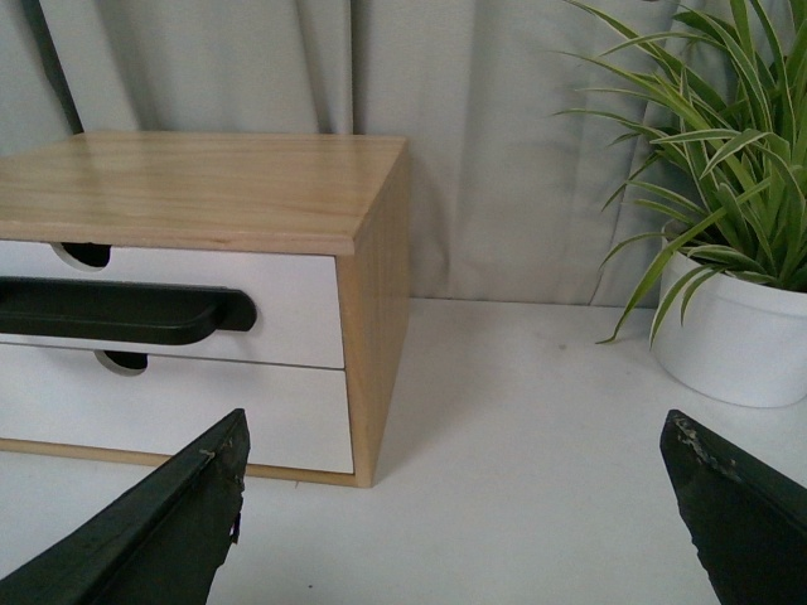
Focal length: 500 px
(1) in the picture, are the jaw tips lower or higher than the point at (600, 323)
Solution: Lower.
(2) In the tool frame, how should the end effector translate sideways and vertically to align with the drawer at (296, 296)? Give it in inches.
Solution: Left by 3 inches, down by 3 inches.
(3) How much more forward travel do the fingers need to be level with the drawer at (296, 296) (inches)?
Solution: Approximately 7 inches.
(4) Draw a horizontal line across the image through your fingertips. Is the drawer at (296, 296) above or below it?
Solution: Above.
